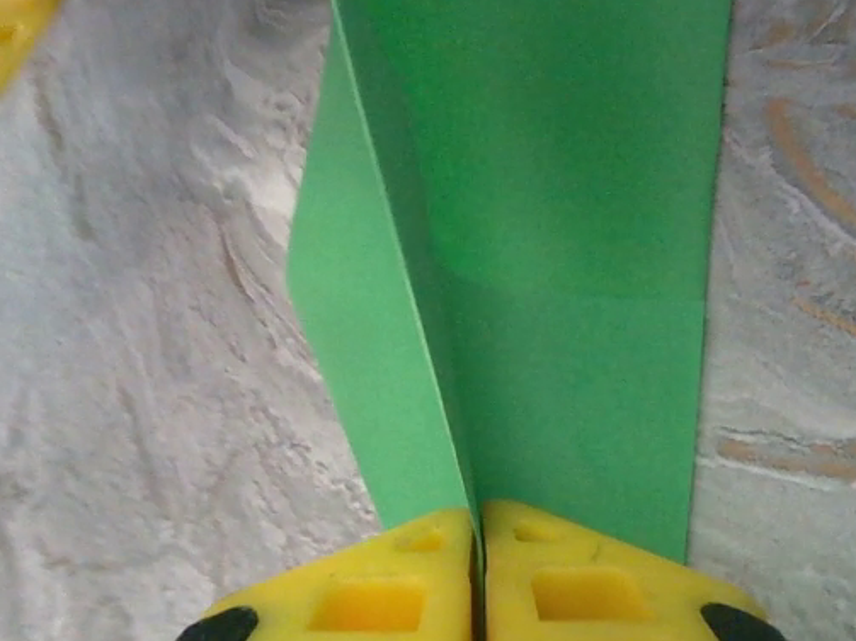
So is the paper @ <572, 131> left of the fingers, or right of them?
Right

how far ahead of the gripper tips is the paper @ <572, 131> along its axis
1.8 inches

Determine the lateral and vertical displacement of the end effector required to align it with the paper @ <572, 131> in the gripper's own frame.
0.7 inches to the right, then 1.8 inches up

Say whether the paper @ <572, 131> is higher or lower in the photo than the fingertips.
Higher

